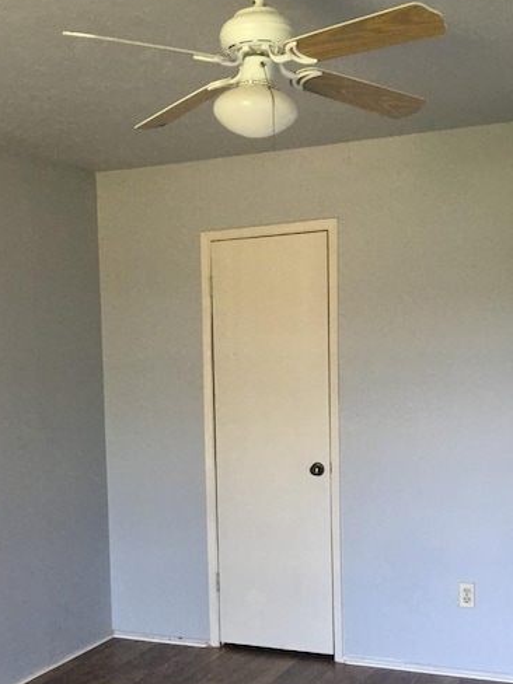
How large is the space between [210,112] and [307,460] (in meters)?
1.69

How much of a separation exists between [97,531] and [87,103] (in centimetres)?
223

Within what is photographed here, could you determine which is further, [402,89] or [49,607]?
[49,607]

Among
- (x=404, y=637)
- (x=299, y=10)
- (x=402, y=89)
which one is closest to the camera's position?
(x=299, y=10)

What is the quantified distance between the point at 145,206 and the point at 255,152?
66 cm

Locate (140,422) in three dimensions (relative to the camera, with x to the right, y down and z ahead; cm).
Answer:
(-61, 42, 479)

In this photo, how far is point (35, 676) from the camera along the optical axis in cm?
415

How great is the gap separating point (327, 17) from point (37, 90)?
1144 mm

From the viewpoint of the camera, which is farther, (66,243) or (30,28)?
(66,243)

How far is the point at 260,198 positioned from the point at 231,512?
156 cm

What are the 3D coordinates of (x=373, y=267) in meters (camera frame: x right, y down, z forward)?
(0.54, -0.34, 4.36)

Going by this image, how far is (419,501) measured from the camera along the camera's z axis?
13.9ft

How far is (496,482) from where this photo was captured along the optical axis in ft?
13.5

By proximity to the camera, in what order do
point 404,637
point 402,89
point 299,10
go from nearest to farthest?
1. point 299,10
2. point 402,89
3. point 404,637

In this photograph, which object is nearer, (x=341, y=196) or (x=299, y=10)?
(x=299, y=10)

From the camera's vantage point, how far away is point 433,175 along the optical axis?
4.27 m

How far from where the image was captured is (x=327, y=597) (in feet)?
14.4

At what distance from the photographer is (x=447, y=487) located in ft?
13.7

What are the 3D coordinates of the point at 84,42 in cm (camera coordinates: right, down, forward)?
(-53, -91, 291)

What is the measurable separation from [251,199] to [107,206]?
799mm

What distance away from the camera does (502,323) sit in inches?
163

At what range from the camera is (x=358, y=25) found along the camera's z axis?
202cm

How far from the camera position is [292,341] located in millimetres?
4502
